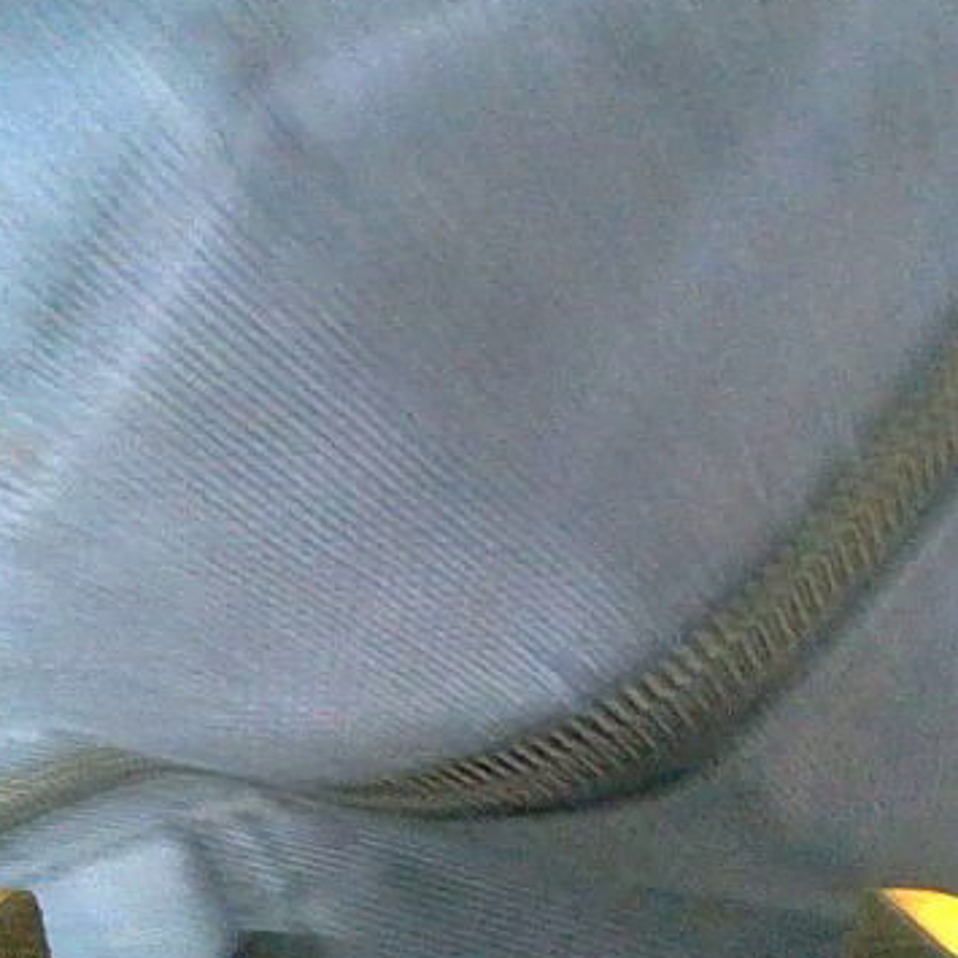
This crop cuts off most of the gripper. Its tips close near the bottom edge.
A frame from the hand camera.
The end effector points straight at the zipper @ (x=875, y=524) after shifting 45 mm to the right and 26 mm up.
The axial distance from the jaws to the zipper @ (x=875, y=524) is 33 mm.
